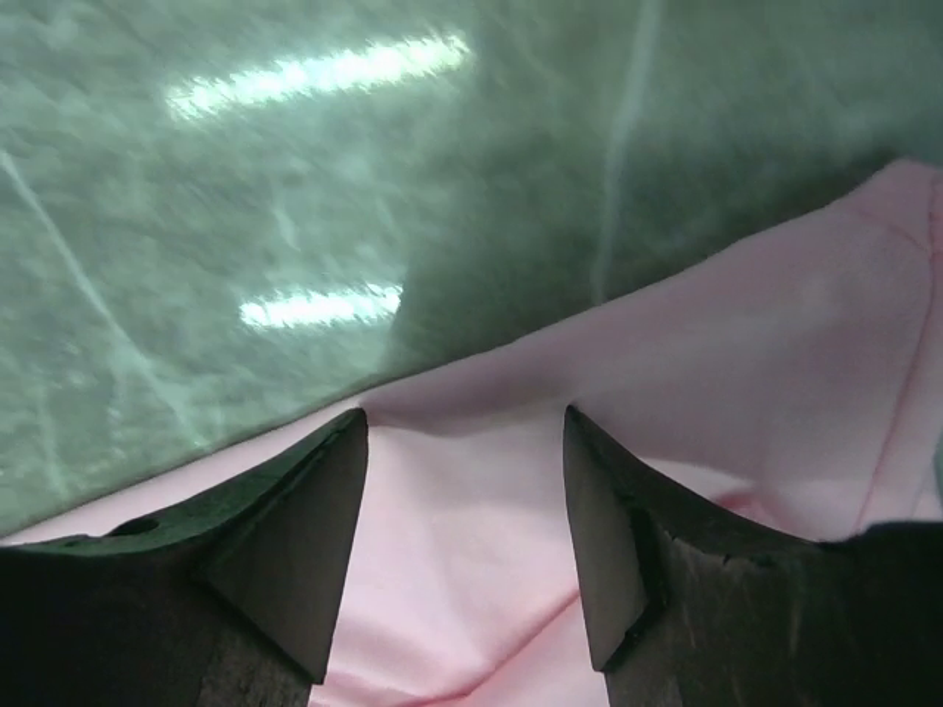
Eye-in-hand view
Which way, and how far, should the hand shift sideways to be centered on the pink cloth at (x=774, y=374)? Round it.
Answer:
0.07 m to the right.
